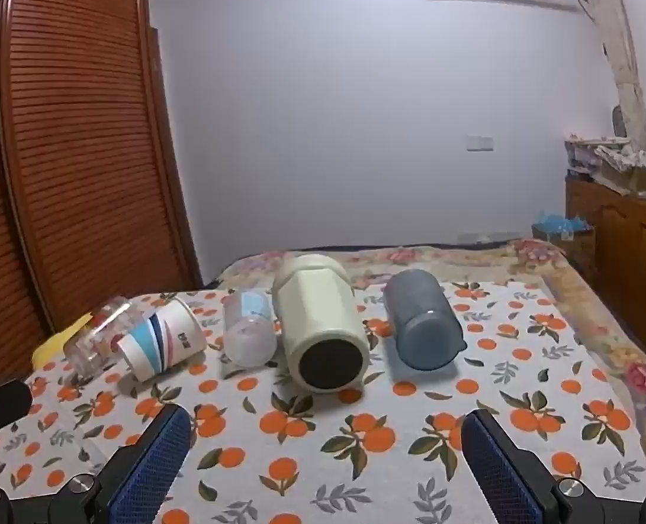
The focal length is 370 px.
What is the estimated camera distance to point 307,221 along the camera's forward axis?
2.391 metres

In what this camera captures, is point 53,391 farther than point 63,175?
No

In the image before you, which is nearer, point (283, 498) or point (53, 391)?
point (283, 498)

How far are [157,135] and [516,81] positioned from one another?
78.87 inches

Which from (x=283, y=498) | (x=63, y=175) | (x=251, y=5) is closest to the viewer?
(x=283, y=498)

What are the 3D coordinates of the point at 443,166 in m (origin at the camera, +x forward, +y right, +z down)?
(2.110, 0.730, -0.602)

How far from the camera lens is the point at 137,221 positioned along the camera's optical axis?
118.4 cm

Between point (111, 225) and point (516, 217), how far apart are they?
7.219ft

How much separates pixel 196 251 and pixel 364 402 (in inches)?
99.80

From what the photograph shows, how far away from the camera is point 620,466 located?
162mm

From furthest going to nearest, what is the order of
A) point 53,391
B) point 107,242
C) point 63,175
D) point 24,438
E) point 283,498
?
1. point 107,242
2. point 63,175
3. point 53,391
4. point 24,438
5. point 283,498

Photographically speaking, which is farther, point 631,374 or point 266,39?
point 266,39

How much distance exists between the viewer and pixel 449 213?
86.47 inches

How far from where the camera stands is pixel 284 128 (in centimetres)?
221.8

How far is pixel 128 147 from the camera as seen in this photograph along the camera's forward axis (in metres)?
1.142

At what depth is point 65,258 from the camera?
2.771 ft

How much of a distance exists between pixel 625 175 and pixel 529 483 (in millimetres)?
1881

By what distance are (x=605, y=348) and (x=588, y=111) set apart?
192.9cm

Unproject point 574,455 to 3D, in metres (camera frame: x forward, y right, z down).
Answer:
(0.188, 0.183, 0.132)

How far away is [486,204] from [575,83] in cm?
108.1

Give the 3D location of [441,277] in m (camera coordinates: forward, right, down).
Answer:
(1.210, 0.407, 0.046)

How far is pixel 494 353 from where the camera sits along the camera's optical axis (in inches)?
12.86

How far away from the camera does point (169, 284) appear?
1348mm
